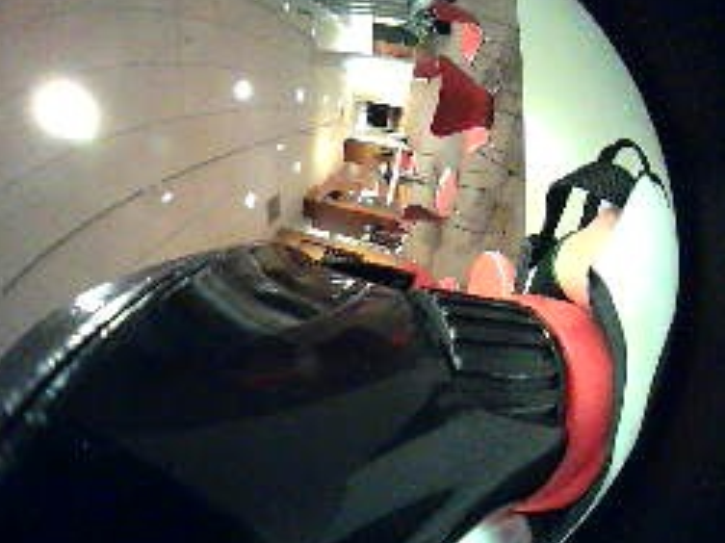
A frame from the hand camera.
The spot at pixel (194, 96) and the spot at pixel (171, 82): which of them is farther from the lens?
the spot at pixel (194, 96)

The spot at pixel (209, 105) and the spot at pixel (194, 93): which of them is farther from the lens?
the spot at pixel (209, 105)

The spot at pixel (281, 99) and the spot at pixel (226, 82): which of them is farther from the lens?
the spot at pixel (281, 99)

Using depth, how far is the spot at pixel (209, 105) from the spot at pixel (194, 93)?
0.27 meters

